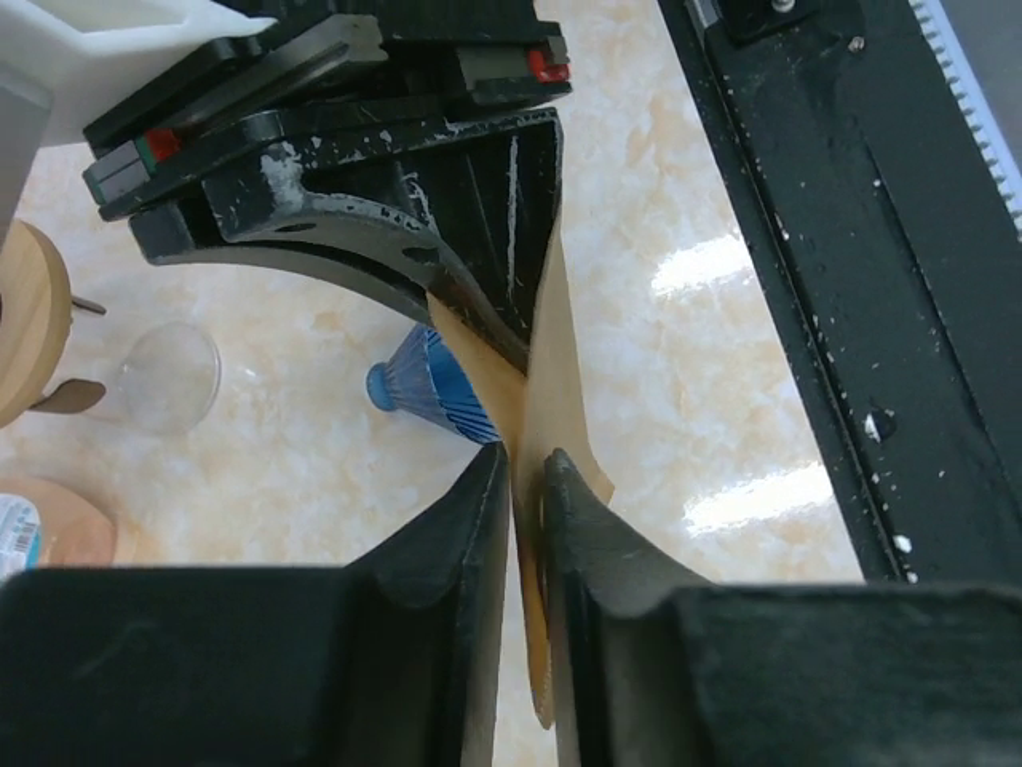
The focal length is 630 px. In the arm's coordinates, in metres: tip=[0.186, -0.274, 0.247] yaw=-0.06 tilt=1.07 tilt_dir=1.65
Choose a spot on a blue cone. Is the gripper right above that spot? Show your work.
Blue cone: pixel (423, 382)
Where the gripper would land: (523, 464)
Offset right in the picture: about -0.097 m
Offset up in the picture: about 0.053 m
Picture right, in the arm's axes = (cos(yaw), sin(yaw)) = (cos(-0.06), sin(-0.06)) = (0.998, -0.060)
Picture up, in the arm's axes = (-sin(yaw), cos(yaw)) = (0.060, 0.998)
Move = offset right * picture right + offset up * picture up = -0.097 * (0.998, -0.060) + 0.053 * (0.060, 0.998) = (-0.094, 0.059) m
Goal = tip + move = (0.186, -0.274) + (-0.094, 0.059) = (0.092, -0.215) m
Length of the move = sqrt((-0.094)^2 + 0.059^2) = 0.111 m
Lined up (within 0.02 m)? 0.111 >= 0.02, so no
